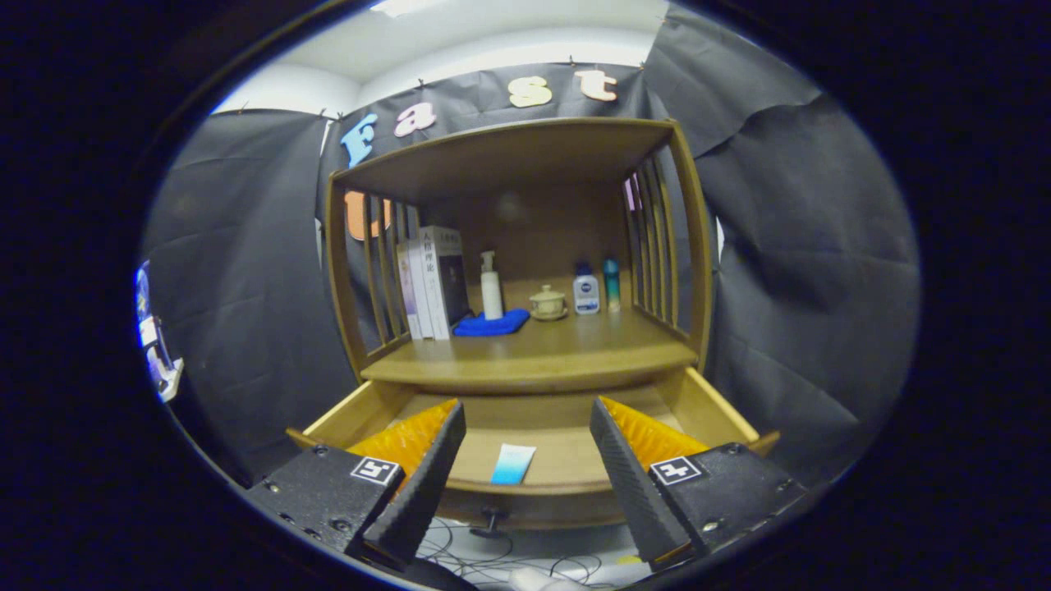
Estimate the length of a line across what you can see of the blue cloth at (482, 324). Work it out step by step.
True size ≈ 15.8 cm
Opposite edges: (455, 328), (526, 319)
Apparent size = sqrt((526 - 455)^2 + (328 - 319)^2) = 72 px
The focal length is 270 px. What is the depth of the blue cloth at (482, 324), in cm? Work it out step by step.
Distance from the camera = focal length * true size / apparent size = 270 * 15.8 / 72 = 59.2 cm
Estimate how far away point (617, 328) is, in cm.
49.3
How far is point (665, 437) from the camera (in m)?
0.090
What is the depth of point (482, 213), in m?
0.625
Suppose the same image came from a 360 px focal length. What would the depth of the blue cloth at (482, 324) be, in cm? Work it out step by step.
Distance from the camera = focal length * true size / apparent size = 360 * 15.8 / 72 = 79.0 cm
